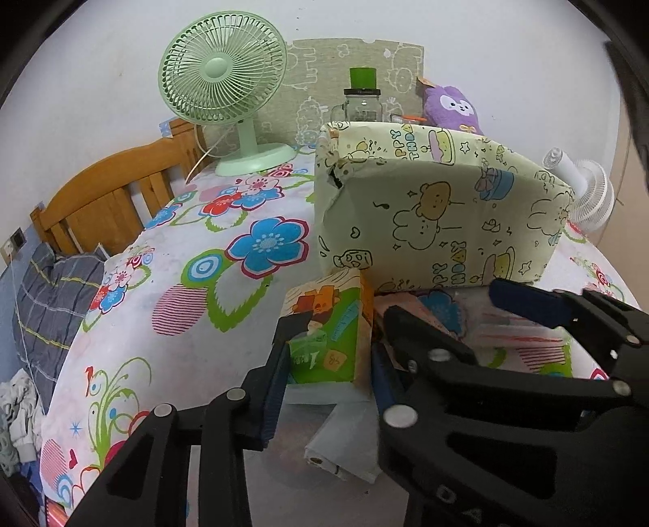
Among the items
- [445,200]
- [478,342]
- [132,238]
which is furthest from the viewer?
[132,238]

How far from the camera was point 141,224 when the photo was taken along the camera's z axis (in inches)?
24.60

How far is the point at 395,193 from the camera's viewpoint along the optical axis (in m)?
0.116

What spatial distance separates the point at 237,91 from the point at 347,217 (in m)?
0.339

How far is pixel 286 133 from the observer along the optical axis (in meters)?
0.525

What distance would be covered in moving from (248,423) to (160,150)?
26.90 inches

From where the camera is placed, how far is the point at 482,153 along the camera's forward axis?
22.0cm

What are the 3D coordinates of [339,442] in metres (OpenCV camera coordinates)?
(0.005, 0.069, 0.093)

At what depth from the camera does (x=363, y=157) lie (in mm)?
237

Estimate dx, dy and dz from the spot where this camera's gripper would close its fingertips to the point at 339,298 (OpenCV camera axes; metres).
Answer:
(0.007, -0.027, 0.002)

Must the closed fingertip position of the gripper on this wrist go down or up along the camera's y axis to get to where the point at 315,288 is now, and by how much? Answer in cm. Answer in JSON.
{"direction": "up", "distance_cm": 3.2}

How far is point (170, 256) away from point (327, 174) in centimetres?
21.7

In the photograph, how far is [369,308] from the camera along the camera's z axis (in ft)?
0.436

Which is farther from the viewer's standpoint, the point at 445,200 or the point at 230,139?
the point at 230,139

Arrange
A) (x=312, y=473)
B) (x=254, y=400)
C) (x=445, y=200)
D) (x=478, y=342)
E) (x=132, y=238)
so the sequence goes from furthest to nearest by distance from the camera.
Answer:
(x=132, y=238) > (x=478, y=342) > (x=445, y=200) > (x=312, y=473) > (x=254, y=400)

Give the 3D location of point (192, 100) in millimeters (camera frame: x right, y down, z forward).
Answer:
(-213, -290, 273)

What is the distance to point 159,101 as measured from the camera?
0.395 metres

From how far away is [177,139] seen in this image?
451 mm

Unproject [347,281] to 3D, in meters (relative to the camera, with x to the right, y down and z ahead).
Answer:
(0.012, -0.001, 0.143)

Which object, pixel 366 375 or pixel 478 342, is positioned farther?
pixel 478 342

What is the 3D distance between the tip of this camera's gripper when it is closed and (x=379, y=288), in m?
0.061

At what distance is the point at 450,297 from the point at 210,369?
176 millimetres

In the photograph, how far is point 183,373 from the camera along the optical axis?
0.457ft

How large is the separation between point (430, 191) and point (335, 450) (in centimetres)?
13.2

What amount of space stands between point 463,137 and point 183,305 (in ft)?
1.085

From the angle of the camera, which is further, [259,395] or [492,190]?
[492,190]

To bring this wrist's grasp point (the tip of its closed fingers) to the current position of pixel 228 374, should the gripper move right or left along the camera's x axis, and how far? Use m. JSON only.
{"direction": "left", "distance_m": 0.062}
